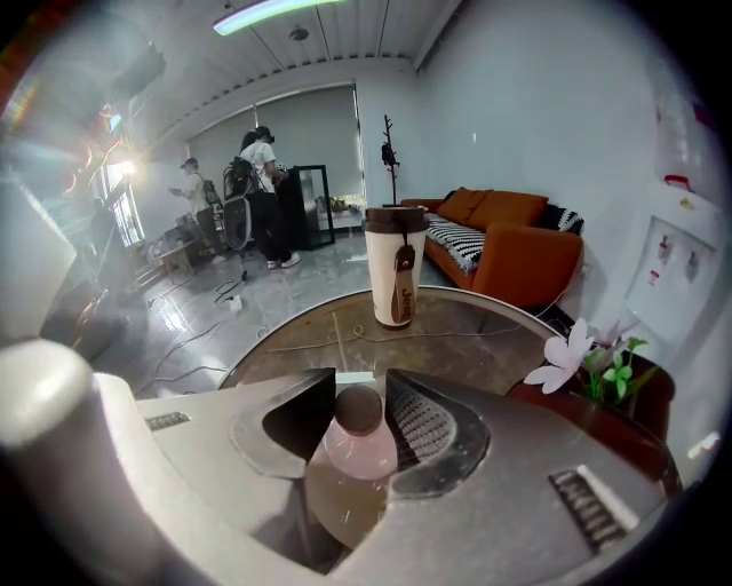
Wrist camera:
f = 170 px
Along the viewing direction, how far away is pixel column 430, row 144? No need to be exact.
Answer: Approximately 7 ft.
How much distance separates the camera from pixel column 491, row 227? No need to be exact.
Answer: Approximately 2 ft.
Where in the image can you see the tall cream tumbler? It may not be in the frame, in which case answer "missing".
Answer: column 394, row 264
